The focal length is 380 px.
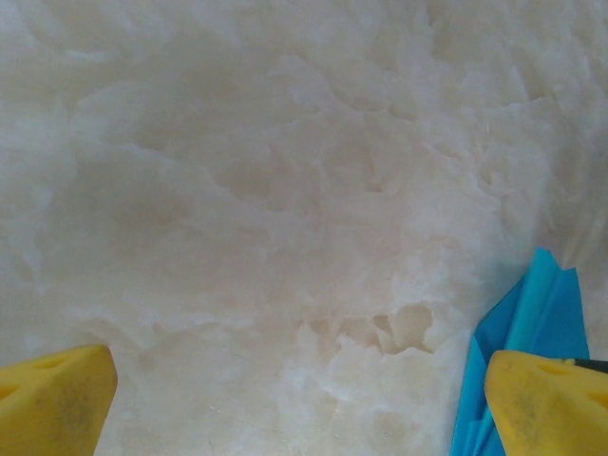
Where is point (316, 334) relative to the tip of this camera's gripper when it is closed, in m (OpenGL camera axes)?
(0.008, -0.015, -0.084)

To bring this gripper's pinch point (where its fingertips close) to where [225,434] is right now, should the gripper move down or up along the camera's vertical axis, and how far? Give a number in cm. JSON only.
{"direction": "down", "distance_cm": 5.2}

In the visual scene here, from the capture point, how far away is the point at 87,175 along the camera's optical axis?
0.140 metres

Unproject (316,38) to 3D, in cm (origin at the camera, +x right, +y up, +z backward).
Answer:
(0.9, 9.6, -18.5)

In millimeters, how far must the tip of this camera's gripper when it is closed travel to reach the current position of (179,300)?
76

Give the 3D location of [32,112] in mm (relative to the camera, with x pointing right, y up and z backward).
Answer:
(-95, 43, -133)

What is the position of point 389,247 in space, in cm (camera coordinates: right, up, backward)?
(4.9, -0.9, -19.8)

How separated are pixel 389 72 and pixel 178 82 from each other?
4.46 inches

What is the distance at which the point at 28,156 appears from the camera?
0.433 ft

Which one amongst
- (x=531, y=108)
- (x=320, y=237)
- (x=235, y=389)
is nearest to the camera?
(x=235, y=389)

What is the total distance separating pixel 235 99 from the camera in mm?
165

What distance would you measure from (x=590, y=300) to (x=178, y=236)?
0.299 metres

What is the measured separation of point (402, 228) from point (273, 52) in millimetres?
110

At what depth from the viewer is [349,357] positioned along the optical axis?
18.5cm

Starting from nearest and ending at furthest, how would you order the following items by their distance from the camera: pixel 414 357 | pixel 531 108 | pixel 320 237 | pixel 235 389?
pixel 235 389 < pixel 320 237 < pixel 414 357 < pixel 531 108

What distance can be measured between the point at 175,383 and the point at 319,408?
0.069m

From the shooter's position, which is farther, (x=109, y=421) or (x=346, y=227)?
(x=346, y=227)

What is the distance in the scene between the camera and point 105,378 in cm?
9.0

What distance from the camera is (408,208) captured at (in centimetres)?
20.5

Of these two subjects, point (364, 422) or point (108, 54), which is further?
point (364, 422)

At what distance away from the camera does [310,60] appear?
0.598 feet

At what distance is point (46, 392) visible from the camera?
70 millimetres

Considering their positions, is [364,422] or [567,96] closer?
[364,422]

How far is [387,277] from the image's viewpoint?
0.197 metres

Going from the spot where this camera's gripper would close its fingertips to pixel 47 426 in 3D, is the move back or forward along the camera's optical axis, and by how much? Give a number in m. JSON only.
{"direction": "back", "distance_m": 0.023}

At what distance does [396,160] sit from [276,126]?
0.070 m
